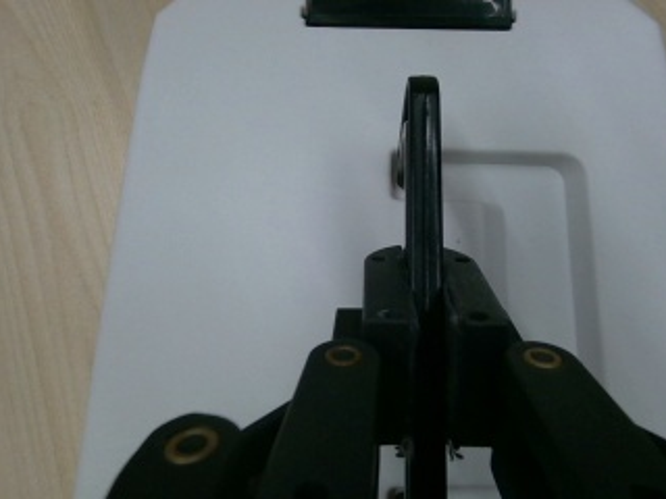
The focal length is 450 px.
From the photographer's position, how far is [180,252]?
0.453 ft

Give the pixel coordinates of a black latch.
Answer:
(408,13)

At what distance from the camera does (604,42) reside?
14.1cm

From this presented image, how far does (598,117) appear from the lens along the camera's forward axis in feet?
0.445

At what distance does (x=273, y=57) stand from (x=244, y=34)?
0.045ft

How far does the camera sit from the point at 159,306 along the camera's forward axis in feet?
0.442

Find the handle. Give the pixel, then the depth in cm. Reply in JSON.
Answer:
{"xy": [421, 156], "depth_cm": 9.4}

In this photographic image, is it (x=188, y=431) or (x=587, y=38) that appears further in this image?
(x=587, y=38)

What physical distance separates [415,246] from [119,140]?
0.449 ft

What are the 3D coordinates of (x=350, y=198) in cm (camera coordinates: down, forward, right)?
(-1.4, 12.1, 0.5)

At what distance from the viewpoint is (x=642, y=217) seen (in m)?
0.128

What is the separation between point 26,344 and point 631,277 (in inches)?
7.73

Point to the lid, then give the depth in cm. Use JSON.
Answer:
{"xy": [242, 208], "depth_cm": 13.9}

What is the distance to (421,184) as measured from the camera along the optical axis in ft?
0.306

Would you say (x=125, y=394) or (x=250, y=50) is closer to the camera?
(x=125, y=394)

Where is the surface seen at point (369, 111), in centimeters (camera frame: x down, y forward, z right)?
(-4.0, 13.0, 1.1)

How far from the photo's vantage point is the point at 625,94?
136 millimetres

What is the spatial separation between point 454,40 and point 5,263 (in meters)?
0.173

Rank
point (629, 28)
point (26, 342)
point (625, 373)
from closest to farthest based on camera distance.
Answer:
point (625, 373) < point (629, 28) < point (26, 342)

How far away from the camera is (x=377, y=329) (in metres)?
0.075
